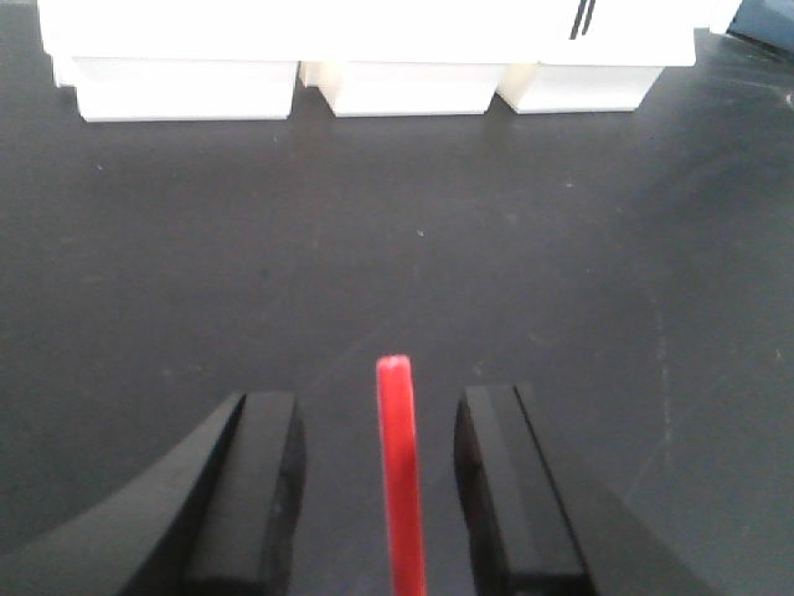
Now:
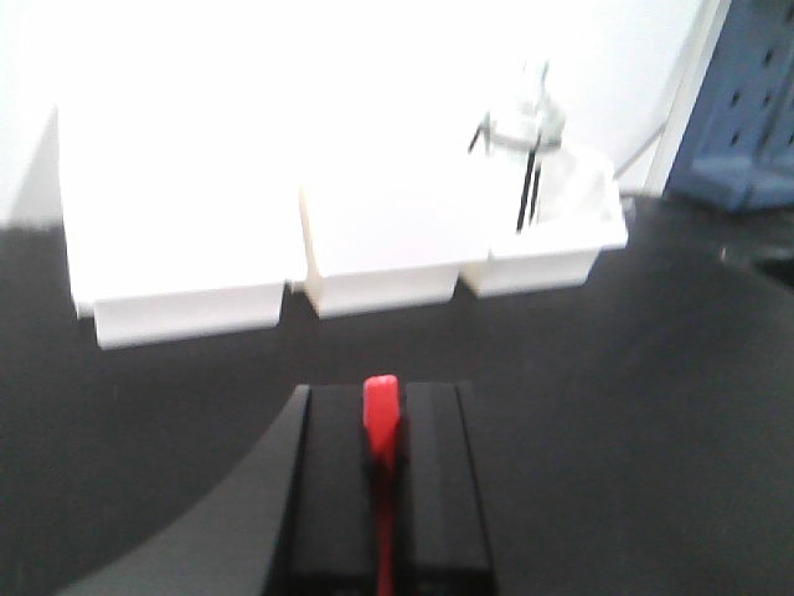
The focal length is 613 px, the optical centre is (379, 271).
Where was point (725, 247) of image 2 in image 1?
[791, 92]
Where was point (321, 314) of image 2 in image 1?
[338, 110]
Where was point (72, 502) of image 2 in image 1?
[47, 269]
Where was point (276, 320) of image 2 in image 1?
[285, 111]
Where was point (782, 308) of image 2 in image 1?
out of view
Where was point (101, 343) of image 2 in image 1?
[82, 112]
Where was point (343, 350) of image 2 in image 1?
[361, 151]
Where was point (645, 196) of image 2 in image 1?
[706, 35]
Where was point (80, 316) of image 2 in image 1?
[58, 82]
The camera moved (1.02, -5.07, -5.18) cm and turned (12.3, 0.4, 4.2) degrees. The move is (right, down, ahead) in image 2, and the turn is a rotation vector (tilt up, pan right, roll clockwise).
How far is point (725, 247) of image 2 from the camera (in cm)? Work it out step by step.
Match in image 1: (791, 92)
Lens distortion: small
Without the rotation = (791, 92) rotated by (-12.3, -0.4, -4.2) degrees = (759, 201)
Parallax in y = 201 - 247 = -46 px
Pixels from centre = 201 - 271 = -70 px
Depth = (focal length * move down - pixels from centre * move ahead) / parallax = (613 * (-5.07) - (-70) * (-5.18)) / (-46) = (-3107.91 - 362.6) / (-46) = -3470.51 / (-46) = 75.4 cm
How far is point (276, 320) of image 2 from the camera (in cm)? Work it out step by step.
Match in image 1: (285, 111)
Lens distortion: small
Without the rotation = (285, 111) rotated by (-12.3, -0.4, -4.2) degrees = (277, 253)
Parallax in y = 253 - 320 = -67 px
Pixels from centre = 253 - 271 = -18 px
Depth = (focal length * move down - pixels from centre * move ahead) / parallax = (613 * (-5.07) - (-18) * (-5.18)) / (-67) = (-3107.91 - 93.24) / (-67) = -3201.15 / (-67) = 47.8 cm
